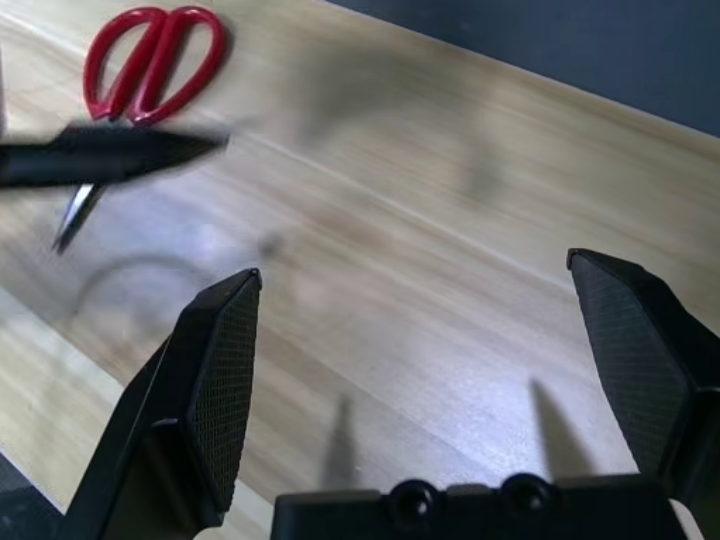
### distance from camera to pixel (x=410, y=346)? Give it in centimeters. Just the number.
24.3

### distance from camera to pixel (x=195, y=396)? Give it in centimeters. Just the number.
8.7

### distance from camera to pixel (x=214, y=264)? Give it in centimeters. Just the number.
27.4

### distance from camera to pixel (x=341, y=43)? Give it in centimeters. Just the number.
31.5

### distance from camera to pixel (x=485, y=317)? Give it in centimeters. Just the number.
24.2

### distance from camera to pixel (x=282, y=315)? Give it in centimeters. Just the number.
25.9

